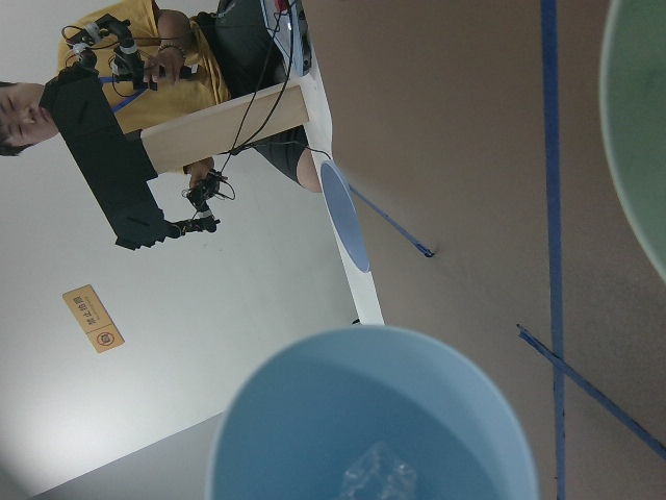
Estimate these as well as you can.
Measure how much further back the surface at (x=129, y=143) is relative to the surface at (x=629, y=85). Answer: 38.0 inches
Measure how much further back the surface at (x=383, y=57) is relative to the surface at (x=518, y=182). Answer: 4.5 inches
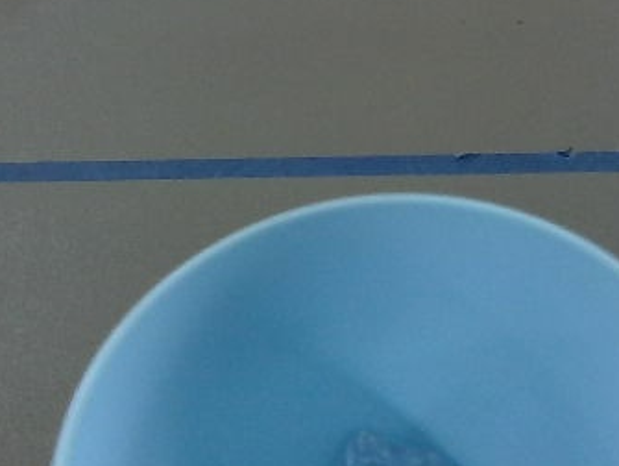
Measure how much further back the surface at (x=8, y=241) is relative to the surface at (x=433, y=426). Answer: 4.5 inches
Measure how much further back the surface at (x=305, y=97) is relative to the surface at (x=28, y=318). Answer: 2.4 inches
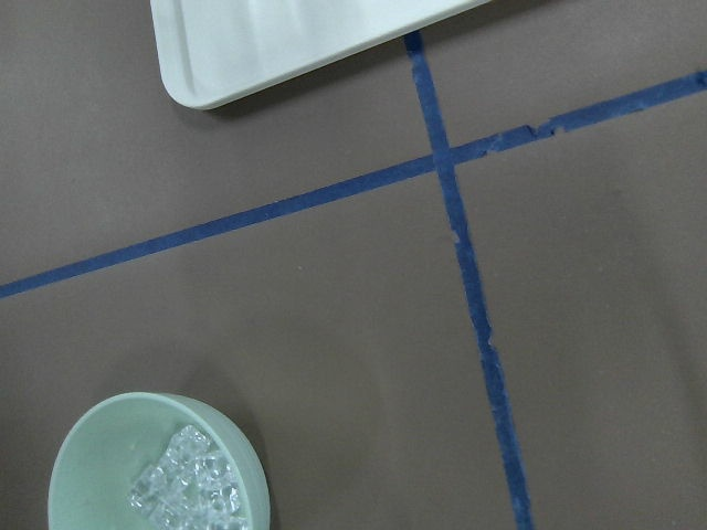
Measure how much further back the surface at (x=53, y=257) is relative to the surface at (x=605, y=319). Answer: 5.0 inches
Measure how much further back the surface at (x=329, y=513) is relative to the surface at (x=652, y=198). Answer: 1.8 inches
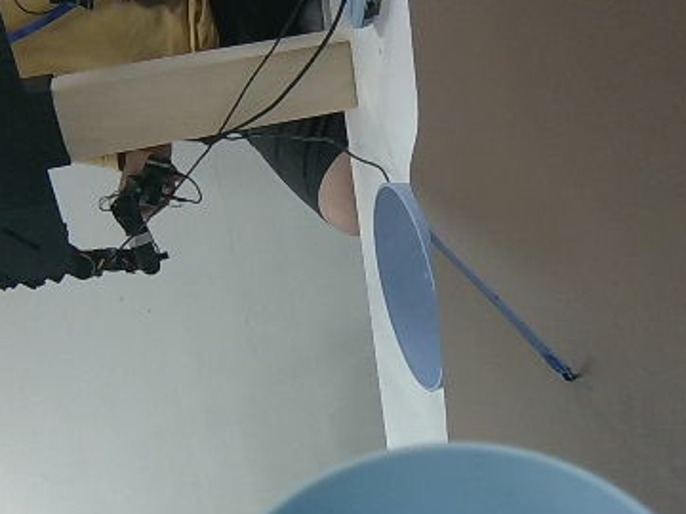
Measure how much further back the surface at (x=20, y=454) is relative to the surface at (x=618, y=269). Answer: 87.2 inches
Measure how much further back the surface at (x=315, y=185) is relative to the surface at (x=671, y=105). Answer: 44.1 inches
